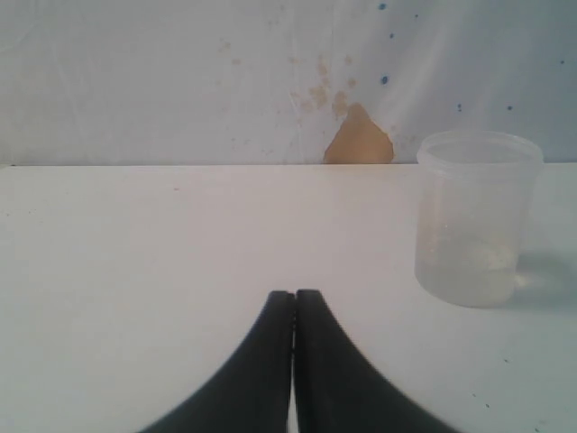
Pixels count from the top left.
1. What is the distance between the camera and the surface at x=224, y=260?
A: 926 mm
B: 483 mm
B: 483 mm
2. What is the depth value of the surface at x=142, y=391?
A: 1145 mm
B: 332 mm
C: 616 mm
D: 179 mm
B: 332 mm
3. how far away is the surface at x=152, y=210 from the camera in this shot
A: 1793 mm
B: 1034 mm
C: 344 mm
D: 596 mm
D: 596 mm
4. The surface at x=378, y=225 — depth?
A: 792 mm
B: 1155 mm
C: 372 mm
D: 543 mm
D: 543 mm
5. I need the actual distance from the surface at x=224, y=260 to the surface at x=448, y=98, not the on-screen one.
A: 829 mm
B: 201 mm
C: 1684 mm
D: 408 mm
D: 408 mm
